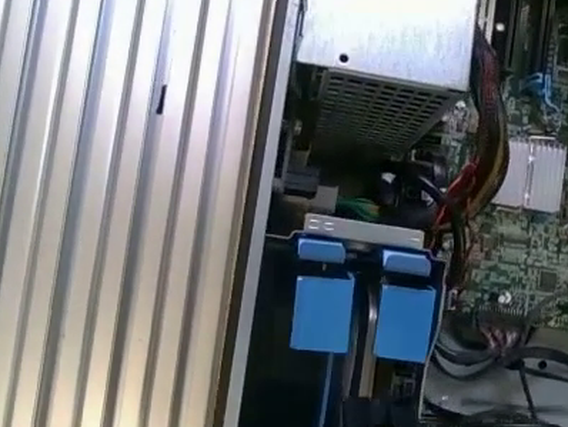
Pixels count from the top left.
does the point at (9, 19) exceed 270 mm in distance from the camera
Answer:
Yes.
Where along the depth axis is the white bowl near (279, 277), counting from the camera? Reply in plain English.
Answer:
I can't see the white bowl here.
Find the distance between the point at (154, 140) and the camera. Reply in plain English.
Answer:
The range from the camera to the point at (154, 140) is 374 mm.
